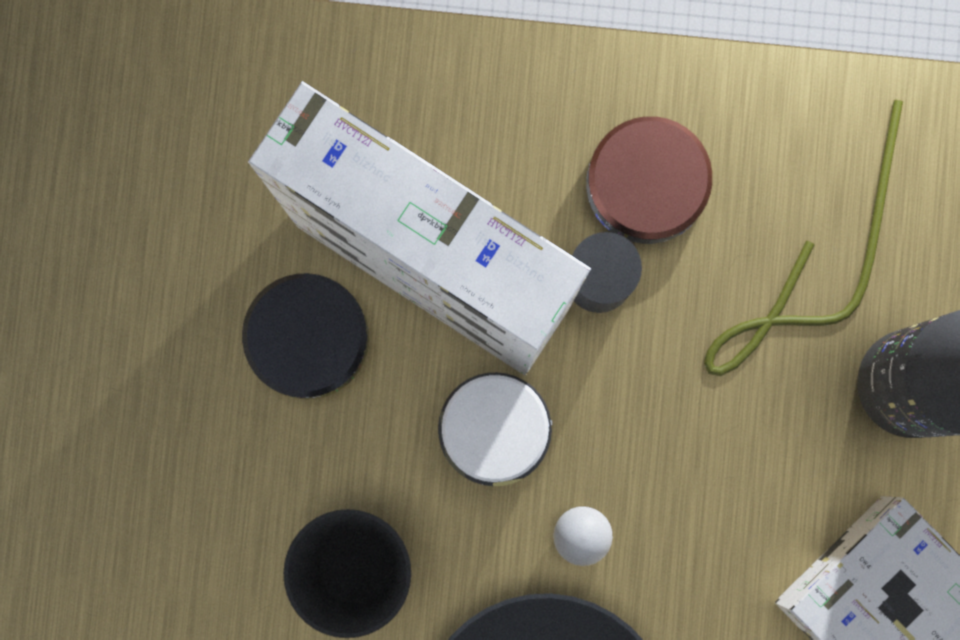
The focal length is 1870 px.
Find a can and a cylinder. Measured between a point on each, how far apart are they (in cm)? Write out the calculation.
Can: pixel (305, 336), depth ≈ 126.2 cm
Cylinder: pixel (607, 271), depth ≈ 122.7 cm
Gap in the image plane ≈ 20.6 cm
Depth gap = 126.2 − 122.7 = 3.5 cm
Total distance = √(gap in the image plane² + depth gap²) = √(20.6² + 3.5²) = 20.9 cm
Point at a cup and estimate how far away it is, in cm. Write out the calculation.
Location: (347, 573)
Opposite edges: (302, 619), (392, 528)
Size in the image = √((392 − 302)² + (619 − 528)²) = 128 px
Actual size ≈ 8.1 cm
Distance = focal length × actual size ÷ size in the image = 1870 × 8.1 ÷ 128 = 118.3 cm
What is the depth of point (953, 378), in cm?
108.1
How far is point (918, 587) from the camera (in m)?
1.216
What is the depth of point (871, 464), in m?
1.290
